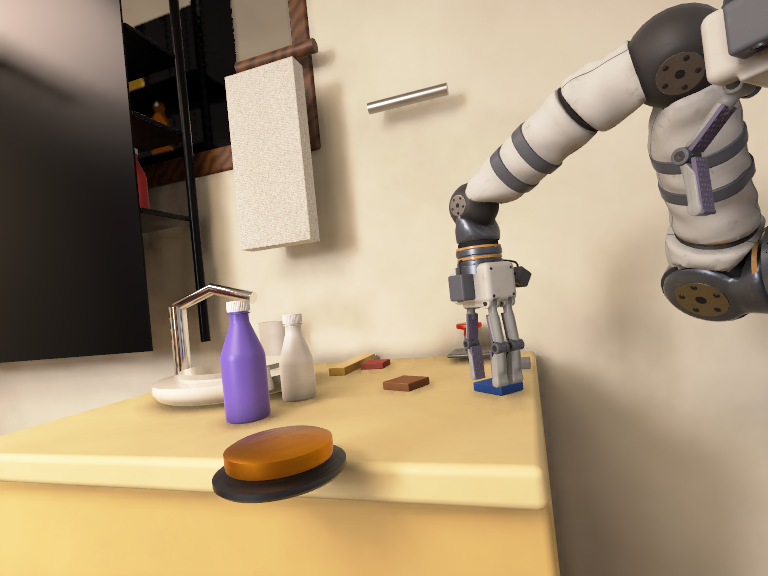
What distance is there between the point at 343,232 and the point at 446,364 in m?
0.462

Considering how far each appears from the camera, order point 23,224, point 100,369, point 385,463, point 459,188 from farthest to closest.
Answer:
point 100,369 → point 23,224 → point 459,188 → point 385,463

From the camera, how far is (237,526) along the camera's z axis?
0.513 m

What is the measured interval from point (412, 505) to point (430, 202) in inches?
31.49

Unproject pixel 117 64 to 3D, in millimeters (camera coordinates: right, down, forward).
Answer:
(-678, -569, 1102)

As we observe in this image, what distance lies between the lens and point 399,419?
0.572m

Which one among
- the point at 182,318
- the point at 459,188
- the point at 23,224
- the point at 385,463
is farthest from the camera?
the point at 23,224

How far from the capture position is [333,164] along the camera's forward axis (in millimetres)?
1190

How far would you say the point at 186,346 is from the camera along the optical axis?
954 mm

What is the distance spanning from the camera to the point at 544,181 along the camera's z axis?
3.340 ft

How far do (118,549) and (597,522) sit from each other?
0.956 m

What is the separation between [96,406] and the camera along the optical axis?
4.859ft

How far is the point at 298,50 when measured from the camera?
113.6 centimetres

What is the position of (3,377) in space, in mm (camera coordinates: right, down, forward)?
(-1433, 337, 1631)

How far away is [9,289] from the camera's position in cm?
124.1

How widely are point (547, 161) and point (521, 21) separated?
28.80 inches

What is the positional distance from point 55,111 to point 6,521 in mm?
1035

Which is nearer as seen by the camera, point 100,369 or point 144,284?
point 144,284

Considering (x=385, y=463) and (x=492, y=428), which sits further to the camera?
(x=492, y=428)

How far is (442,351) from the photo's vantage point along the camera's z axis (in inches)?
43.28

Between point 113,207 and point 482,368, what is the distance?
1018mm

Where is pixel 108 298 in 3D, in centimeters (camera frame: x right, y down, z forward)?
(-71.3, 2.7, 112.0)
